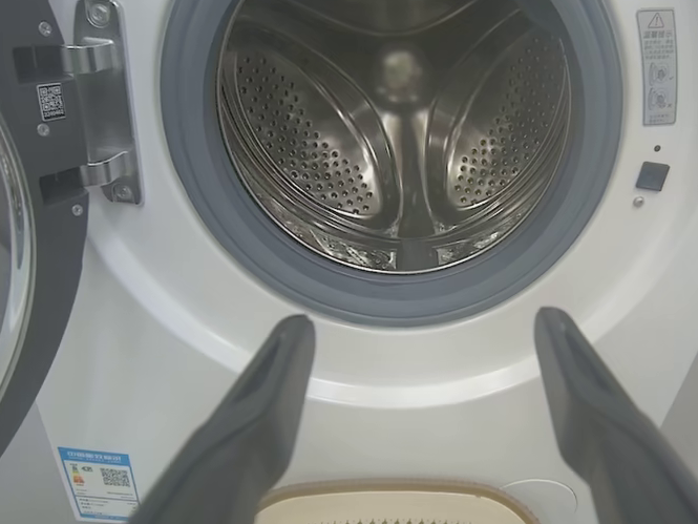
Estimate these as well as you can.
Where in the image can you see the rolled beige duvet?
No rolled beige duvet in this image.
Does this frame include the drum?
Yes.
